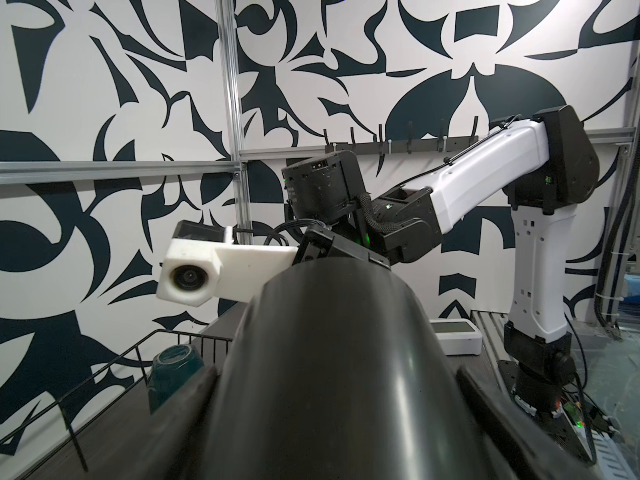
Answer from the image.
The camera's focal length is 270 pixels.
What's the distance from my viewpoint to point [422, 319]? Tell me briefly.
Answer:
Depth: 9.6 cm.
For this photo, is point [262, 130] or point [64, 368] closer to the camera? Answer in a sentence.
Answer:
Point [64, 368] is the nearer one.
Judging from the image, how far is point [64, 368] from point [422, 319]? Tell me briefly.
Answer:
Just about 66.4 cm.
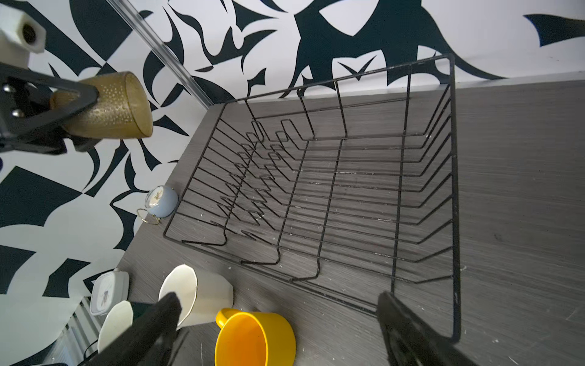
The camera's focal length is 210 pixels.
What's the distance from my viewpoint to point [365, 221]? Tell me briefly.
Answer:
Depth: 35.0 cm.
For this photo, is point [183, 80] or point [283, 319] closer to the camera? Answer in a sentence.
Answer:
Point [283, 319] is the nearer one.
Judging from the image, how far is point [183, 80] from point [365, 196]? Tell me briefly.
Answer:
Just about 74.3 cm.
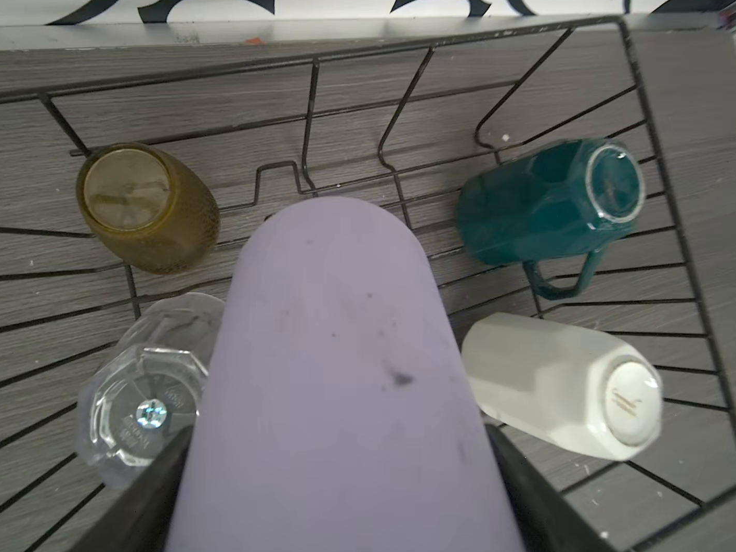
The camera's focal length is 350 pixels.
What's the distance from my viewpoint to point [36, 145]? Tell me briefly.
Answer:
Depth: 24.1 cm.
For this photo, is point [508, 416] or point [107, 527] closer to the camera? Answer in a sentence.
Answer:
Point [107, 527] is the nearer one.
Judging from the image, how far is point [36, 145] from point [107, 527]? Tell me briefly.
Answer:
Just about 31.0 cm.
